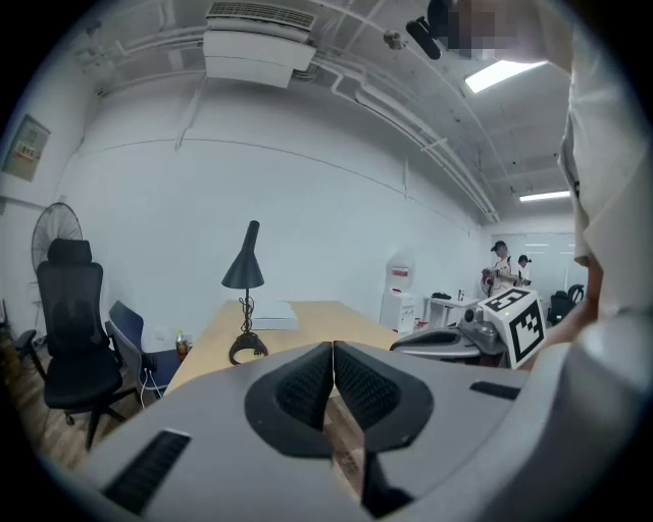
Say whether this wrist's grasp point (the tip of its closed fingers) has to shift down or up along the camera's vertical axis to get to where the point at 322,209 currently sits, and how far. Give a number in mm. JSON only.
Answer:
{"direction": "up", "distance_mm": 557}

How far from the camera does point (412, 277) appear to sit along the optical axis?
1.555m

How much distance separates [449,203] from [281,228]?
122.02 inches

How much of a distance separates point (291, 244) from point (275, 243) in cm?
13.2

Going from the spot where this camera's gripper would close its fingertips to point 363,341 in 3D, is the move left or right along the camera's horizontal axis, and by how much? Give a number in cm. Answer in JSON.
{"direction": "right", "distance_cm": 16.6}

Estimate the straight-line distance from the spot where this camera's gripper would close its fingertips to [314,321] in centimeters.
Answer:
86.6

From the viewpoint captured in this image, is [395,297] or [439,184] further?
[439,184]

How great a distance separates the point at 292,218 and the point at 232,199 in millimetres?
537

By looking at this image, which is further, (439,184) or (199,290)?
(439,184)

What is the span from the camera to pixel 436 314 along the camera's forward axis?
230.1 cm

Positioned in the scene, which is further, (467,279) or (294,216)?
(467,279)

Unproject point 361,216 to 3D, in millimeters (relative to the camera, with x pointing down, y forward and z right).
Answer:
(-491, 1592, 357)

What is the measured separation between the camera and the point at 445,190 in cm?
236.2

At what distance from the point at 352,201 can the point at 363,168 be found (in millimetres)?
471

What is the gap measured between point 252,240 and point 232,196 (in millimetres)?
890

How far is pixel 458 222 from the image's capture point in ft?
8.494

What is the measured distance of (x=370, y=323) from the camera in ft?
3.079

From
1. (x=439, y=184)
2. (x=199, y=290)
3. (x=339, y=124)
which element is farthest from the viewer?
(x=439, y=184)

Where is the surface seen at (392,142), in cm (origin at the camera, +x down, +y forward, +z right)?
(-173.2, 178.7, 91.8)

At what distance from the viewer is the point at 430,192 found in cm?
212.9

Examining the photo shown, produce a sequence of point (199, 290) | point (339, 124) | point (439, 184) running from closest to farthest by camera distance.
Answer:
point (199, 290) < point (339, 124) < point (439, 184)

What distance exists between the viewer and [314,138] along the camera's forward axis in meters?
1.349

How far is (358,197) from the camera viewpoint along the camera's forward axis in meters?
1.571

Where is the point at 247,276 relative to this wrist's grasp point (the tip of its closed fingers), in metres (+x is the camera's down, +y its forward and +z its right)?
(-0.007, 0.346, -0.266)

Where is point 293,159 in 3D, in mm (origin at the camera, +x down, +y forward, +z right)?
(-976, 1279, -332)

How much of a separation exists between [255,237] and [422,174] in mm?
2693

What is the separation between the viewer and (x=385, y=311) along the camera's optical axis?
1.691 meters
